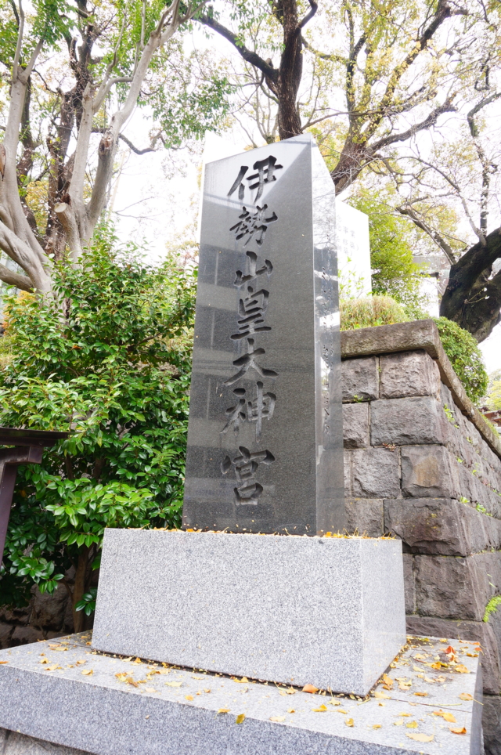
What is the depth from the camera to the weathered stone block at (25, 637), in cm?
403.9
